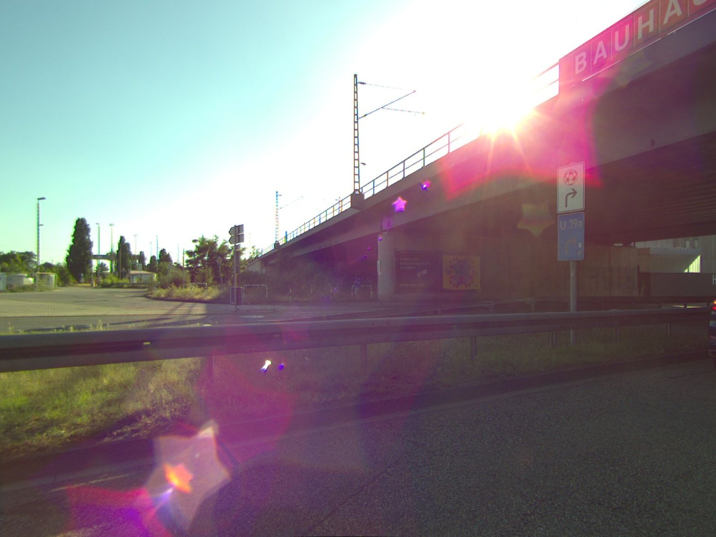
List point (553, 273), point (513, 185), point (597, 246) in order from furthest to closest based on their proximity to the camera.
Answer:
point (597, 246), point (553, 273), point (513, 185)

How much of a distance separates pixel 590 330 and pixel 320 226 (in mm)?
34281

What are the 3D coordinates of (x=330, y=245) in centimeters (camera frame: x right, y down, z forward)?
(-333, -263, 5217)

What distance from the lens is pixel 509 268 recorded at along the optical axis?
35.6 m

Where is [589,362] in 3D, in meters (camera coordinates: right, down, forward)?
(3.57, 1.39, 6.88)

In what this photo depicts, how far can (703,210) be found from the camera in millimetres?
25165

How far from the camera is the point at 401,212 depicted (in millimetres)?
29345

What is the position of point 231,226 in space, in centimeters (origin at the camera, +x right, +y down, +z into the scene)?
(-538, -170, 1864)

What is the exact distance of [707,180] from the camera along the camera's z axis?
55.7 ft

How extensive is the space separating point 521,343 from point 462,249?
25509 mm

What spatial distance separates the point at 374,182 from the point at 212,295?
12330 mm

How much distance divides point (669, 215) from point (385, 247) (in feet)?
57.0

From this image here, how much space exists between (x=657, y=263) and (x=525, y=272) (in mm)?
19140

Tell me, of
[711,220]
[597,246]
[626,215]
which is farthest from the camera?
[597,246]

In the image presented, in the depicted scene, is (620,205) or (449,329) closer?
(449,329)

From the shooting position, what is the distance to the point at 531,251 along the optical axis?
36.8 m

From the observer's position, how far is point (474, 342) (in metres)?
7.85

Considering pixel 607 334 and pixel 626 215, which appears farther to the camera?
pixel 626 215

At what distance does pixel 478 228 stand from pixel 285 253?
136 ft

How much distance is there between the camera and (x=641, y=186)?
18.2 meters

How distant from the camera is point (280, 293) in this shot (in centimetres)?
2911

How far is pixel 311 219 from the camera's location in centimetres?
4634

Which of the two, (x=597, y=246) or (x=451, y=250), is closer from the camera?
(x=451, y=250)
